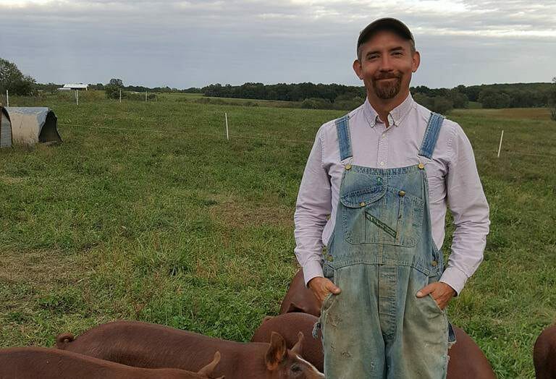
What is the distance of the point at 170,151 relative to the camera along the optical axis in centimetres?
1382

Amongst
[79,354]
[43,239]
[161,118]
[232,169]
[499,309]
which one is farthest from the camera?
[161,118]

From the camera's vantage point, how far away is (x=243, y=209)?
29.8ft

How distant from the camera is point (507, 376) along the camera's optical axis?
4.38 meters

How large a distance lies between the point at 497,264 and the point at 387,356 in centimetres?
509

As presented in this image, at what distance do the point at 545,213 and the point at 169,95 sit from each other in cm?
4210

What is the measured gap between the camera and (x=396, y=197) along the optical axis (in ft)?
7.52

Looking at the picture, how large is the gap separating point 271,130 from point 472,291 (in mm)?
14416

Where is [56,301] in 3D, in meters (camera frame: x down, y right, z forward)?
(1.03, -2.02, 5.26)

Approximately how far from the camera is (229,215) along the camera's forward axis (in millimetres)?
8586

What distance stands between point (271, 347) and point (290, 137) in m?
14.9

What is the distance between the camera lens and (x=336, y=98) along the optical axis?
41.6m

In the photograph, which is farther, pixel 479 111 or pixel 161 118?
pixel 479 111

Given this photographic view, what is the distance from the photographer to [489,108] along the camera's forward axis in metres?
42.4

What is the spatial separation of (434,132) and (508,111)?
39443mm

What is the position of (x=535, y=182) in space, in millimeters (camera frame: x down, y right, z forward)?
(-145, 5422, 12156)

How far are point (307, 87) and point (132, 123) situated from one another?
2863 cm

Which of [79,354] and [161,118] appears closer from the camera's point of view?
[79,354]

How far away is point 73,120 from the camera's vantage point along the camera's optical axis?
18969mm

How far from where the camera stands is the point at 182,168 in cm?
1180

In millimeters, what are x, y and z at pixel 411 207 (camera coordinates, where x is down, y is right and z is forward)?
(70, 529, 2285)

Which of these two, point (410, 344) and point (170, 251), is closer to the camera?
point (410, 344)

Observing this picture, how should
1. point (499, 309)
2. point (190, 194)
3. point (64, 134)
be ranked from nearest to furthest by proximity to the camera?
point (499, 309) < point (190, 194) < point (64, 134)
